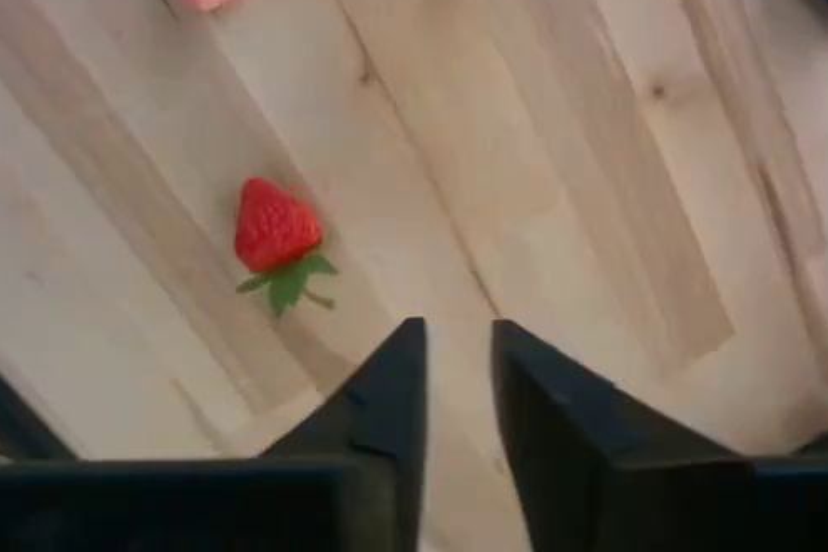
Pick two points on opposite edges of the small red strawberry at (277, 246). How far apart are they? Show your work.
Physical span: about 3.2 cm
Edges: (237, 249), (320, 243)
Apparent span = sqrt((320 - 237)^2 + (249 - 243)^2) = 83 px
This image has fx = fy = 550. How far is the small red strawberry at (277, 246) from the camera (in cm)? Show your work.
Distance from the camera = focal length * physical span / apparent span = 550 * 3.2 / 83 = 21.2 cm
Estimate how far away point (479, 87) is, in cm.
21.4
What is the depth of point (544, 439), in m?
0.079
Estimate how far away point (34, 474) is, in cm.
3.3
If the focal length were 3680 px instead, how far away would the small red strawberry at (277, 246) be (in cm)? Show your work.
Distance from the camera = focal length * physical span / apparent span = 3680 * 3.2 / 83 = 141.9 cm
